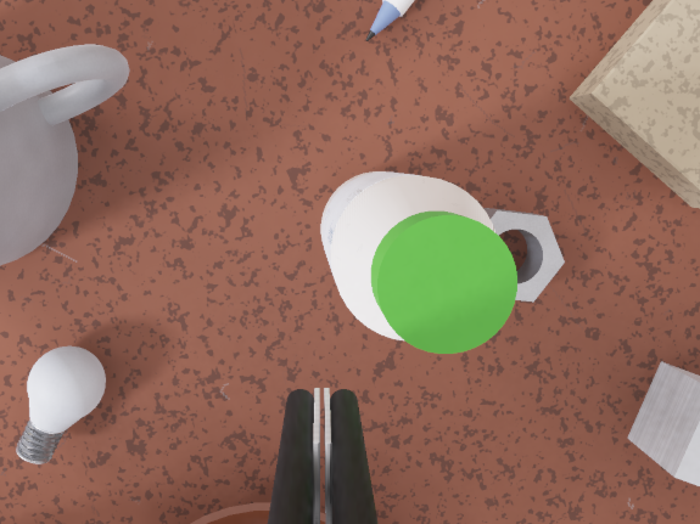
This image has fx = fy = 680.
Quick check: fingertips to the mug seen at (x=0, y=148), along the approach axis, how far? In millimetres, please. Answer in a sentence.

The along-axis distance from the fingertips to the mug seen at (x=0, y=148) works out to 60 millimetres.

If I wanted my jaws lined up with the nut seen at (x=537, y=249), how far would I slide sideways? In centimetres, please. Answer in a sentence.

The horizontal offset in the image from the tool tip to the nut seen at (x=537, y=249) is 8.1 centimetres right.

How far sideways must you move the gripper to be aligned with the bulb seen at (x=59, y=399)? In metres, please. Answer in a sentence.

For the fingers to line up with the bulb seen at (x=59, y=399), the hand should shift 0.093 metres left.

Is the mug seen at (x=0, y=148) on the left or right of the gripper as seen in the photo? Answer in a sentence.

To grasp the mug seen at (x=0, y=148), the jaws have to slide left.

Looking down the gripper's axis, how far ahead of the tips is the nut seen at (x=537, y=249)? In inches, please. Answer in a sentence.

The fingertips would draw level with the nut seen at (x=537, y=249) after a forward move of 4.9 inches.

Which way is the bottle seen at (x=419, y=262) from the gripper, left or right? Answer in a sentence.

Relative to the gripper, the bottle seen at (x=419, y=262) is on the right.

